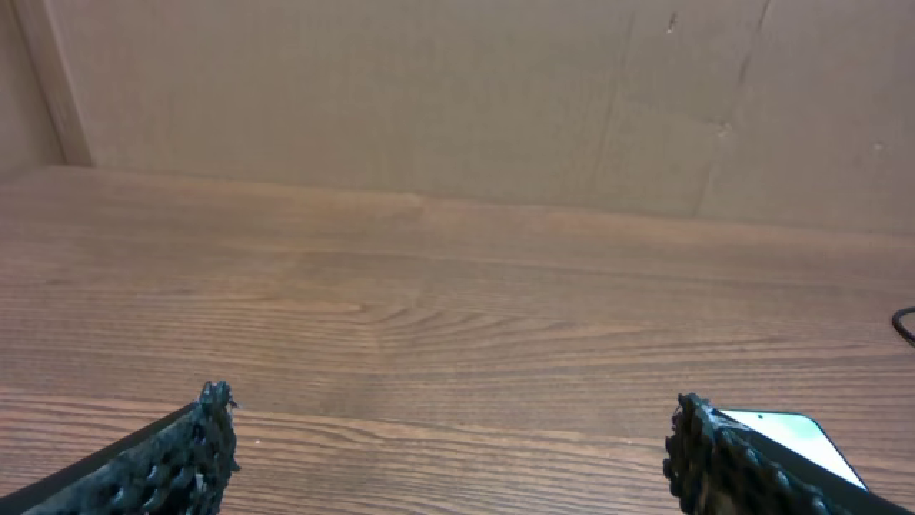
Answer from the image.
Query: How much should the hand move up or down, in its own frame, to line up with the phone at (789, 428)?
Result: down by 6.4 in
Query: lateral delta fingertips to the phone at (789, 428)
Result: right by 8.7 in
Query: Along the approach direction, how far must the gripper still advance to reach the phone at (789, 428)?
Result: 6.1 in
